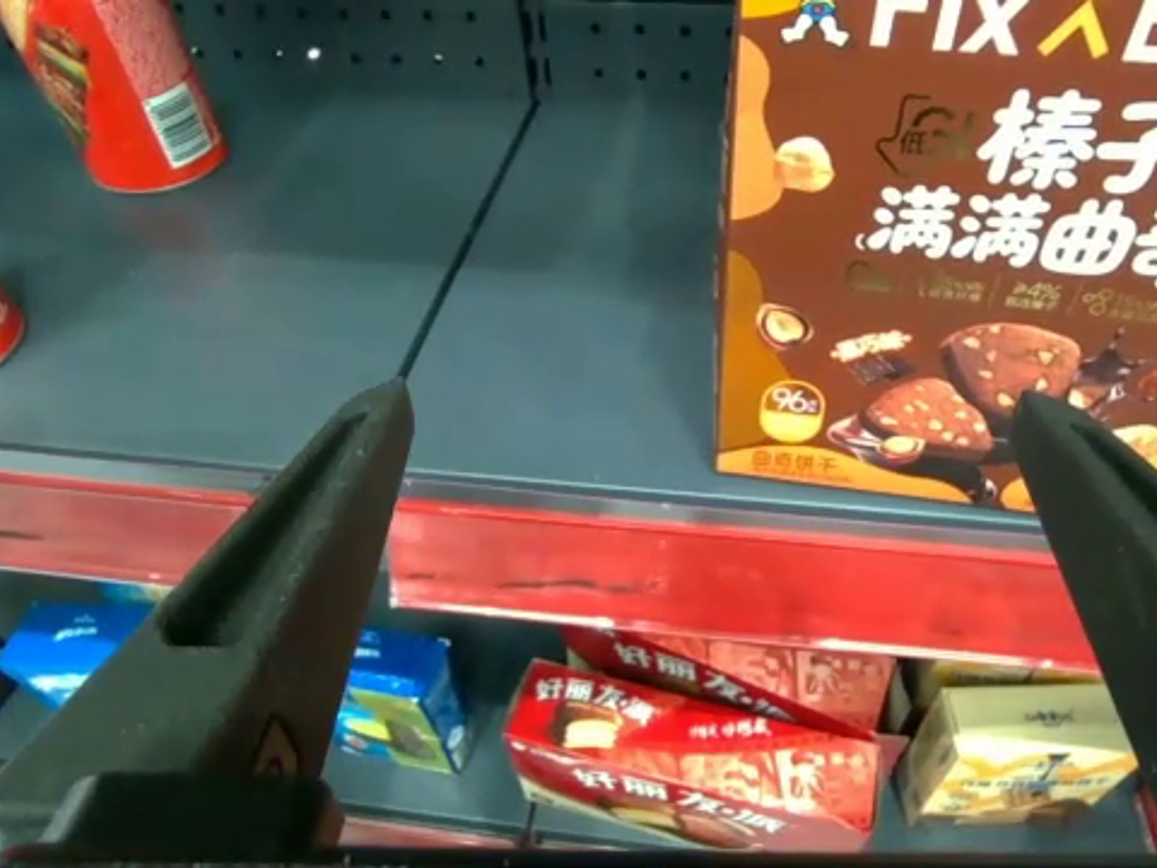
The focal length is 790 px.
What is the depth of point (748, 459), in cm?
25.2
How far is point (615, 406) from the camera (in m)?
0.287
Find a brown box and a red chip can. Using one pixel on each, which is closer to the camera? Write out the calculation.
Brown box: pixel (1059, 189), depth: about 16.9 cm
Red chip can: pixel (100, 47), depth: about 34.7 cm
Compare the depths: 16.9 < 34.7
Closer: brown box
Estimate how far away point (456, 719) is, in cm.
57.9
